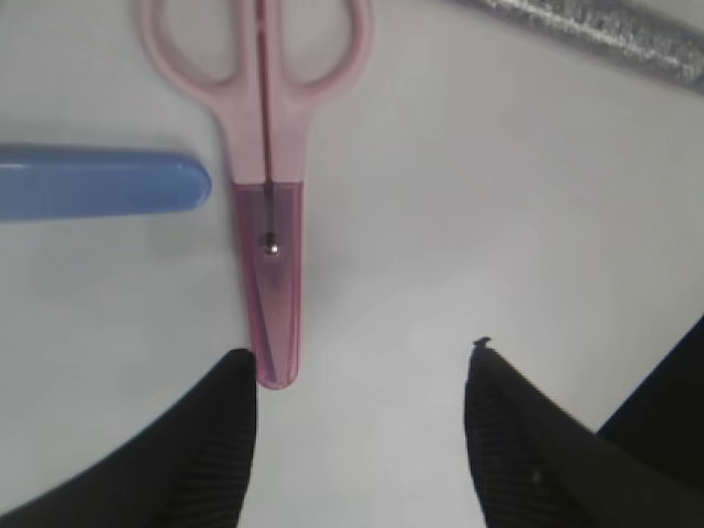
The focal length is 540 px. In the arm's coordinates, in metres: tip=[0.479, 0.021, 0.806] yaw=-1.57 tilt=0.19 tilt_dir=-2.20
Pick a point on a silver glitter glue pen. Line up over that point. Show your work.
Silver glitter glue pen: at (641, 41)
Spot straight below the gripper: (336, 276)
Gap right in the picture ≈ 0.086 m
Gap up in the picture ≈ 0.065 m
Picture right, in the arm's axes = (cos(yaw), sin(yaw)) = (cos(-1.57), sin(-1.57)) = (0.001, -1.000)
Picture up, in the arm's axes = (-sin(yaw), cos(yaw)) = (1.000, 0.001)
Move = gap right × picture right + gap up × picture up = 0.086 × (0.001, -1.000) + 0.065 × (1.000, 0.001) = (0.065, -0.086) m
Goal = tip + move = (0.479, 0.021) + (0.065, -0.086) = (0.544, -0.065) m
Distance to move = √(0.065² + (-0.086)²) = 0.108 m
Lined up before the move (within 0.02 m)? 0.108 ≥ 0.02, so no
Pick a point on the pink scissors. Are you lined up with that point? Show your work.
Pink scissors: at (262, 109)
Spot straight below the gripper: (336, 276)
Gap right in the picture ≈ -0.018 m
Gap up in the picture ≈ 0.051 m
Picture right, in the arm's axes = (cos(yaw), sin(yaw)) = (cos(-1.57), sin(-1.57)) = (0.001, -1.000)
Picture up, in the arm's axes = (-sin(yaw), cos(yaw)) = (1.000, 0.001)
Move = gap right × picture right + gap up × picture up = -0.018 × (0.001, -1.000) + 0.051 × (1.000, 0.001) = (0.051, 0.018) m
Goal = tip + move = (0.479, 0.021) + (0.051, 0.018) = (0.530, 0.039) m
Distance to move = √(0.051² + 0.018²) = 0.054 m
Lined up (within 0.02 m)? 0.054 ≥ 0.02, so no
